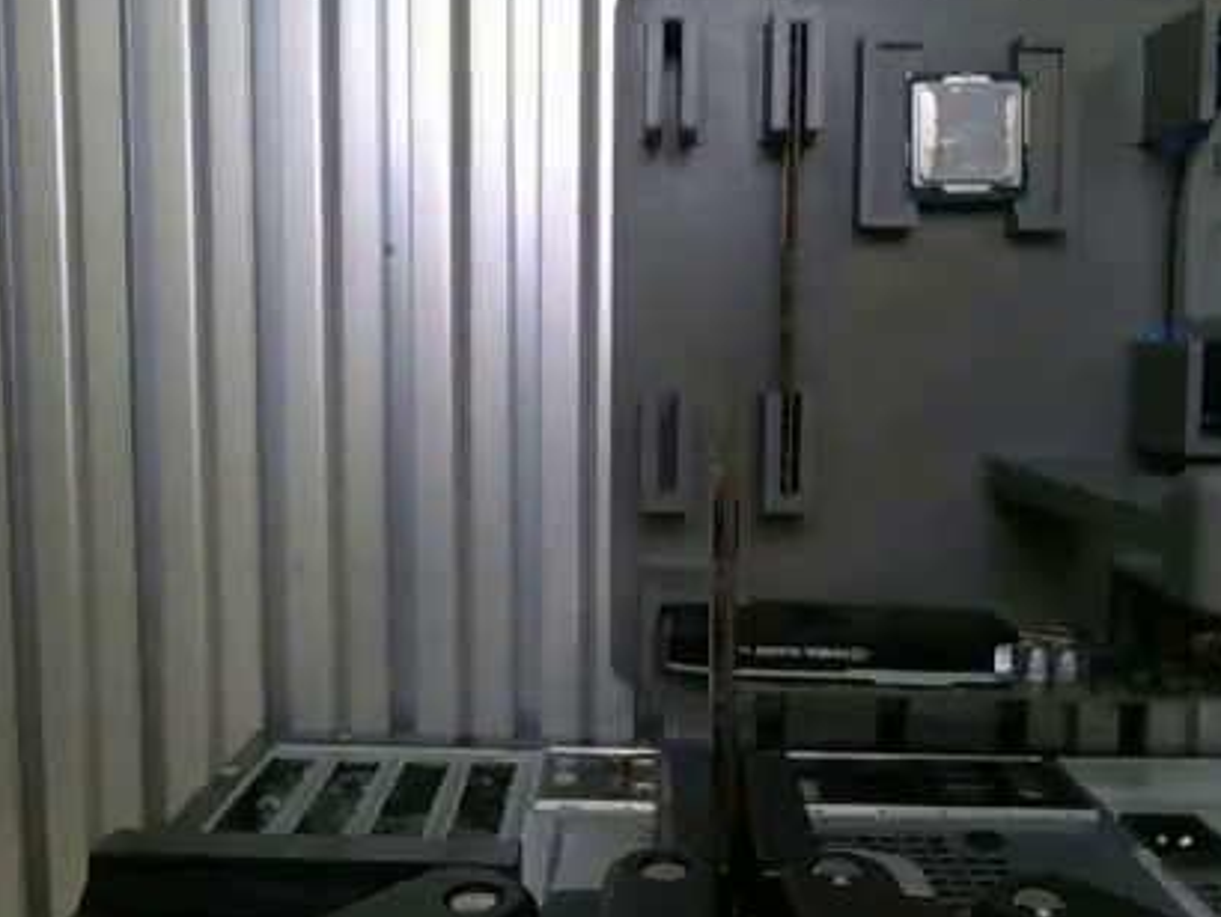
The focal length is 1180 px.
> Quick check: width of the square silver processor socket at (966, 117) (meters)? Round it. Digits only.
0.03
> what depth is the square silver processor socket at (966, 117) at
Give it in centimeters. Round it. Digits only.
34
